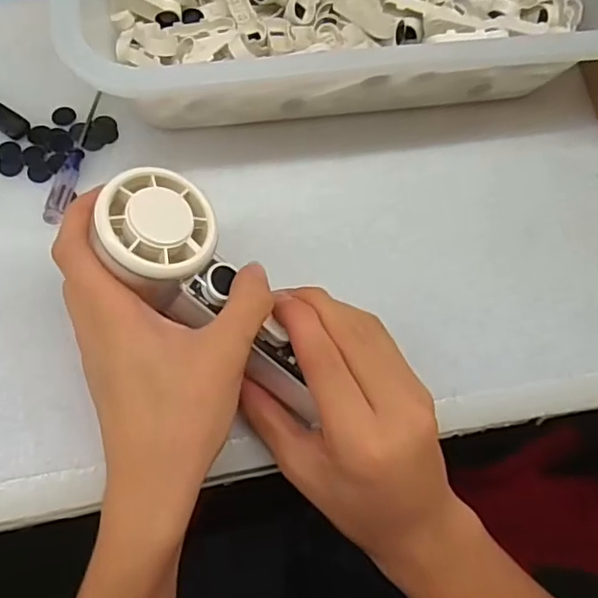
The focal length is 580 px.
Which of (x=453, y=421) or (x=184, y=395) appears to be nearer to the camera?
(x=184, y=395)

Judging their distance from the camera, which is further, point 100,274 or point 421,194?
point 421,194

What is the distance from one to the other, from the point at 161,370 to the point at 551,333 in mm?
226

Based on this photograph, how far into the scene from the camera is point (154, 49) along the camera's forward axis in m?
0.317

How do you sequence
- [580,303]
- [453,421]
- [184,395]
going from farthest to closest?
[580,303], [453,421], [184,395]

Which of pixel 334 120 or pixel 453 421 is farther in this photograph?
pixel 334 120

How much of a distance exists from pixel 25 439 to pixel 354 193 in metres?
0.233

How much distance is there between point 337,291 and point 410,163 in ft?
0.336

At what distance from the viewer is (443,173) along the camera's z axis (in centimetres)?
37.7

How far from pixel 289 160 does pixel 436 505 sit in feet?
0.698

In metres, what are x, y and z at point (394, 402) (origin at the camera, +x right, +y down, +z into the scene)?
(0.038, 0.042, 0.251)

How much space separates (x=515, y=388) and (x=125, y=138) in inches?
10.69

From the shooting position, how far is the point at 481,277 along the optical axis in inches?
13.88

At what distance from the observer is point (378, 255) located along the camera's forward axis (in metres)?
0.350

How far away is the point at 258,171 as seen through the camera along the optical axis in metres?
0.360

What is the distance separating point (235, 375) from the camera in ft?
0.801

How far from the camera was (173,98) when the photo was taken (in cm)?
31.8

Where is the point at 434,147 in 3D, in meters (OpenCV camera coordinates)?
(0.088, -0.100, 0.382)

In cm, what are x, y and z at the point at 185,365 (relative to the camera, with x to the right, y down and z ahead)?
(-4.7, 2.7, 23.7)

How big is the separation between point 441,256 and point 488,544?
0.493 ft

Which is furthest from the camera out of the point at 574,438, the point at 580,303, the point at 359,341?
the point at 574,438

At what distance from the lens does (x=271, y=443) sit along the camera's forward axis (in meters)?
0.283

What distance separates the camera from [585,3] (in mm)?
376
